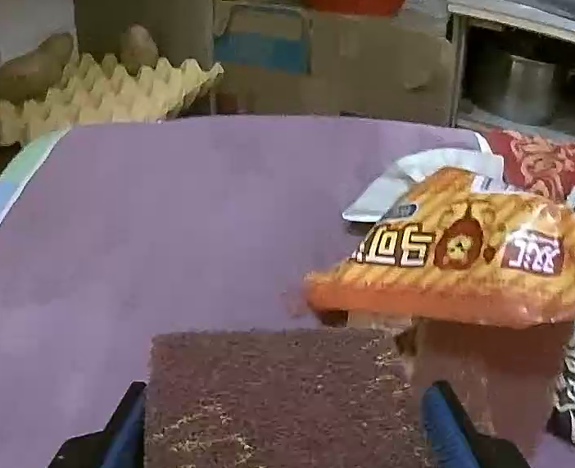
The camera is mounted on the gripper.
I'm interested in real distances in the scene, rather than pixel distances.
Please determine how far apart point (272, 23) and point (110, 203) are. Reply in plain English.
distance from point (272, 23) to point (110, 203) is roughly 474 mm

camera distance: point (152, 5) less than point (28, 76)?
No.

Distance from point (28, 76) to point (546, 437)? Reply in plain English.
distance from point (546, 437) to point (28, 76) is roughly 680 mm

